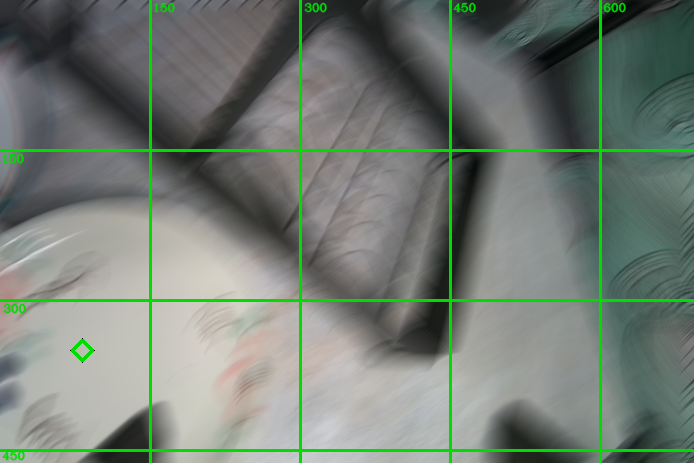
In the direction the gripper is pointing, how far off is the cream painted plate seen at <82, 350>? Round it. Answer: ~0.10 m
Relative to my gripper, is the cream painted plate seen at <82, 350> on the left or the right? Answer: left
